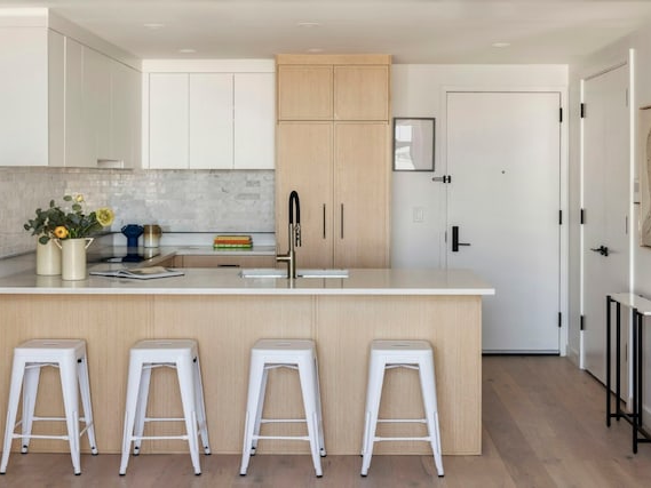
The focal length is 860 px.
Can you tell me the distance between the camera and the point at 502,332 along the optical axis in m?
6.76

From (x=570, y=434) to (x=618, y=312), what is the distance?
2.45ft

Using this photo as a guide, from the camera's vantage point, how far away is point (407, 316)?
4405 millimetres

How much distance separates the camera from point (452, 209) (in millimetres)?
6701

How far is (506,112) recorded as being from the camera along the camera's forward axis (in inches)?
262

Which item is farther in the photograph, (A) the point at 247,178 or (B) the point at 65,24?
(A) the point at 247,178

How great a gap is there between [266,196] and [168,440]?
2.80 meters

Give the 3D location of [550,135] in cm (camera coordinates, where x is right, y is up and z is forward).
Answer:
(176, 85, 666)

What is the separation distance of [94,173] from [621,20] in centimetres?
402

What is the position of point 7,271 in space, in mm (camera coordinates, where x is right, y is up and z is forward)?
(-1736, -150, 4671)

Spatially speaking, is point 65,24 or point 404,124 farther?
point 404,124

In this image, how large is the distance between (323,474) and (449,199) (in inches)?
123

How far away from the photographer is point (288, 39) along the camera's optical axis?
548 centimetres

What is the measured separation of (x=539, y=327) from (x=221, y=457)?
3.32m

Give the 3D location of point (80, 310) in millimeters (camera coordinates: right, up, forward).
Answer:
(-1270, -344, 4440)

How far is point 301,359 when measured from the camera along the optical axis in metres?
4.01

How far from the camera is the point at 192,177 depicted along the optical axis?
22.5 feet

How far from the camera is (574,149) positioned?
645cm

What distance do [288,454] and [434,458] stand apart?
74 centimetres

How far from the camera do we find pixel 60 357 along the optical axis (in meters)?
4.07

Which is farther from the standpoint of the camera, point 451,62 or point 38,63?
point 451,62
